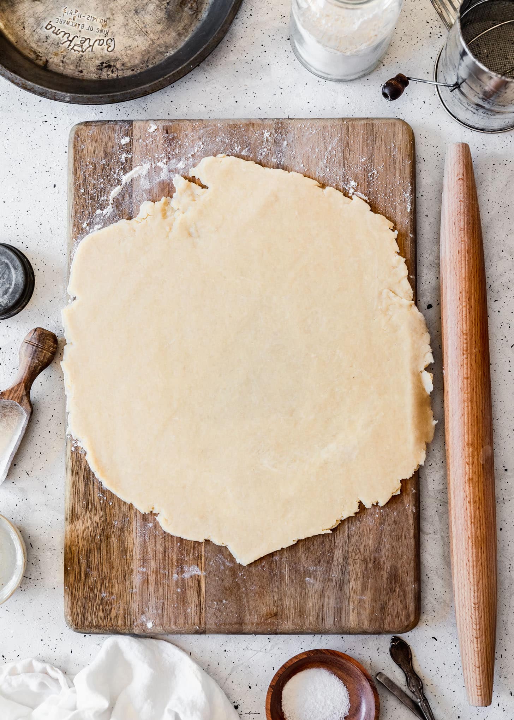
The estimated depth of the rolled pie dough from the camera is 0.648 m.
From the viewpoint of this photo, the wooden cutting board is 0.658 m away.
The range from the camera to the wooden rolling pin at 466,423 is 0.621 m.
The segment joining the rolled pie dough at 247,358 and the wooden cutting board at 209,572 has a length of 0.191 m.
